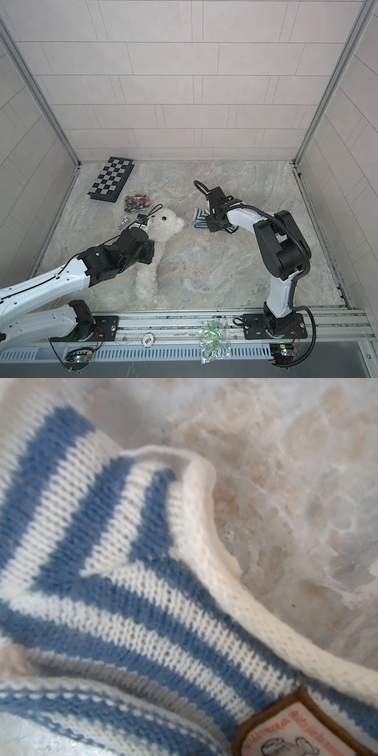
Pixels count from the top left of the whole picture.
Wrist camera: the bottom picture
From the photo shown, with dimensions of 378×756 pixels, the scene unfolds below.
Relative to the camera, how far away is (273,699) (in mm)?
79

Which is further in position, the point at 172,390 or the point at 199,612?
the point at 172,390

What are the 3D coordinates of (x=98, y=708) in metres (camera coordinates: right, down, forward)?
(-0.024, 0.036, 0.081)

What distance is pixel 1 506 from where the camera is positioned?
0.080m

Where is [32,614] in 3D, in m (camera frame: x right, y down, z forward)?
(-0.040, 0.012, 0.083)

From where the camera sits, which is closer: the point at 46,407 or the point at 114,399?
the point at 46,407

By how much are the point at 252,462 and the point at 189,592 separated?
0.046 meters

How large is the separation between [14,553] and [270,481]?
0.074 metres

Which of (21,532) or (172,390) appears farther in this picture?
(172,390)

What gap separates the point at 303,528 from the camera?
96 millimetres

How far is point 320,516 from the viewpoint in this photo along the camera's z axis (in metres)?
0.095

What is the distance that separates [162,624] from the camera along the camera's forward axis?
0.266 ft

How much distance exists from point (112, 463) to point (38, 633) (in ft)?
0.149

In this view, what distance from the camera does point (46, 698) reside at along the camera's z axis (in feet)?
0.263

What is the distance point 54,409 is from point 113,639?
5.5 cm

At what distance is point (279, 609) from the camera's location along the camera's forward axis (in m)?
0.097

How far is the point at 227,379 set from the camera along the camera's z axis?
99 mm

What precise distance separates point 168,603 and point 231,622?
17mm

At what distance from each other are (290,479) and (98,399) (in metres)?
0.065

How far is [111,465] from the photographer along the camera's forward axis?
0.083 meters

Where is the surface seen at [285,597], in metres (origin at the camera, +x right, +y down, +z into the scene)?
(0.032, 0.010, 0.096)
